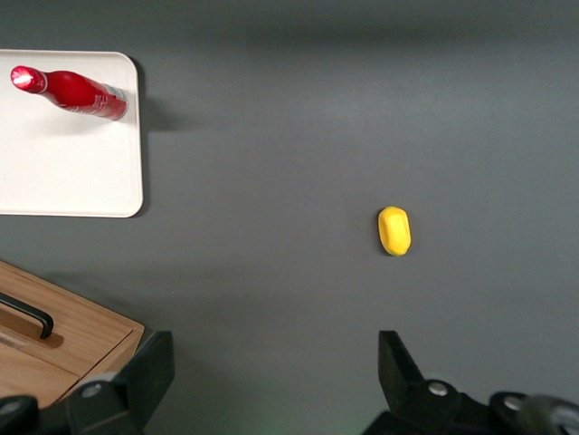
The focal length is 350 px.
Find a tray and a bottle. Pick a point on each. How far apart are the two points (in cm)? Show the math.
Tray: at (69, 163), depth ~ 59.0 cm
Bottle: at (69, 90), depth ~ 44.1 cm
Gap across the image ~ 12.0 cm
Depth gap = 59.0 - 44.1 = 14.9 cm
Straight-line distance = sqrt(gap across the image**2 + depth gap**2) = sqrt(12.0**2 + 14.9**2) = 19.1 cm
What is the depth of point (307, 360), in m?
0.64
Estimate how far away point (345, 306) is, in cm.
62.4
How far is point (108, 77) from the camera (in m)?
0.57
